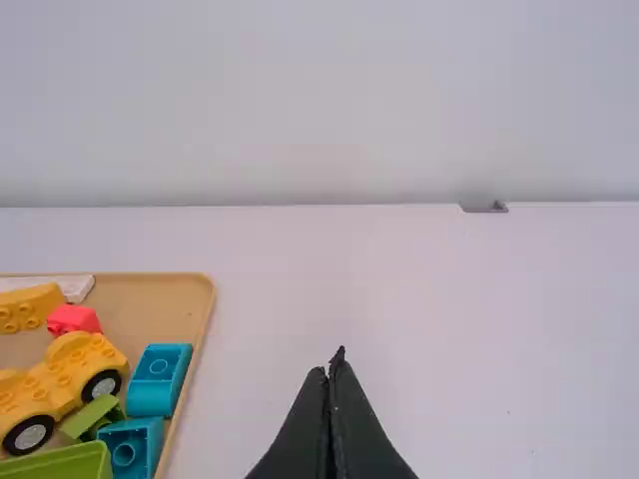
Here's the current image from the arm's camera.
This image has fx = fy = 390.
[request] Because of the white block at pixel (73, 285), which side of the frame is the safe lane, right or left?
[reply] right
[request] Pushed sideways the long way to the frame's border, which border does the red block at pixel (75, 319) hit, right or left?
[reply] right
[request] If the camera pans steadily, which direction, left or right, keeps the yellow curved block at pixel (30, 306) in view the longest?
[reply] left
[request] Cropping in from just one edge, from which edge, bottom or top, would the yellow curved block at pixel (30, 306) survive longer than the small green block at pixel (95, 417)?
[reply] bottom
